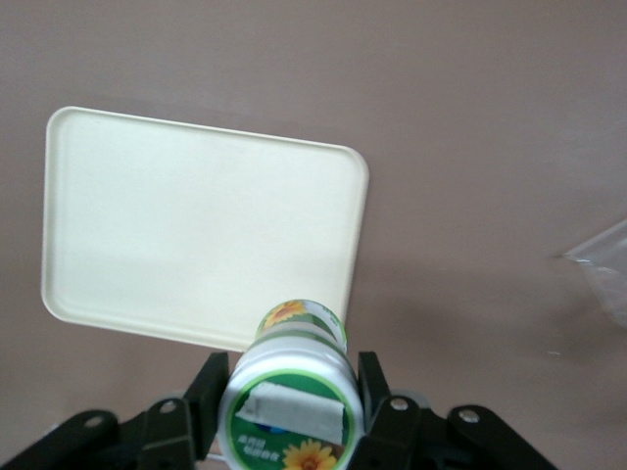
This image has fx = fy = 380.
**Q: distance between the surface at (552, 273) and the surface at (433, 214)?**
Measured point to point, the surface at (552, 273) and the surface at (433, 214) are 6.3in apart.

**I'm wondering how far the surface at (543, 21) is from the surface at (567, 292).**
The surface at (543, 21) lies at a distance from the surface at (567, 292) of about 12.2in.

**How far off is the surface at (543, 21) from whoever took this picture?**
Along the camera's viewing axis, the surface at (543, 21) is 15.9in out.

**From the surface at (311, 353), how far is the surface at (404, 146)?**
The distance from the surface at (311, 353) to the surface at (404, 146) is 13.6in.

